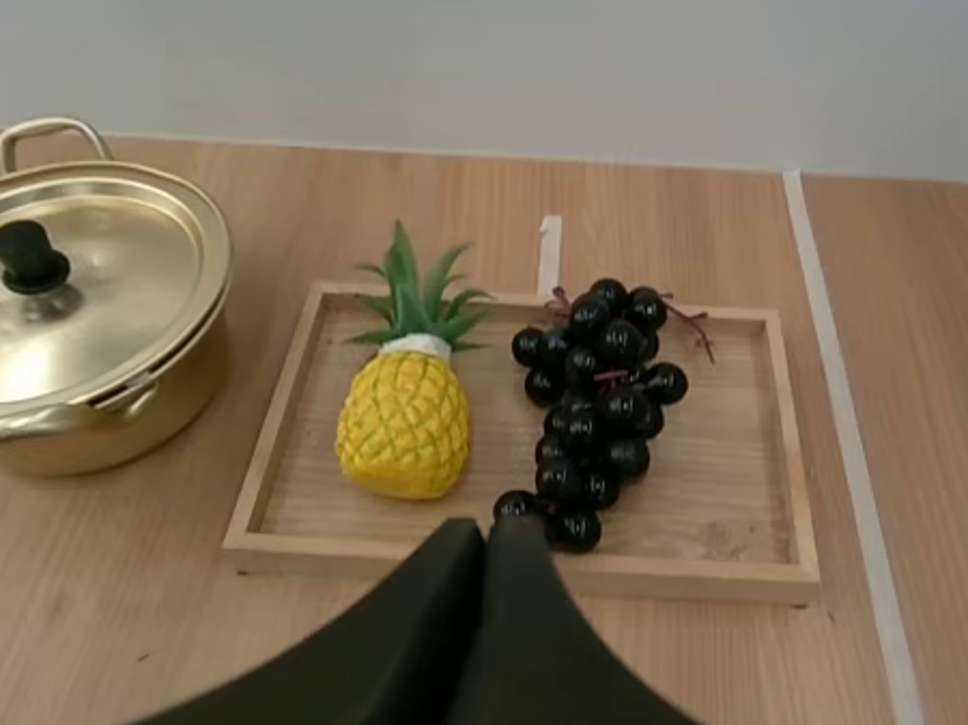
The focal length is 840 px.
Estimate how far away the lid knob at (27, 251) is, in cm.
37.0
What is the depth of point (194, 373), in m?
0.399
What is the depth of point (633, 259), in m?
0.521
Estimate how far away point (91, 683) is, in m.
0.343
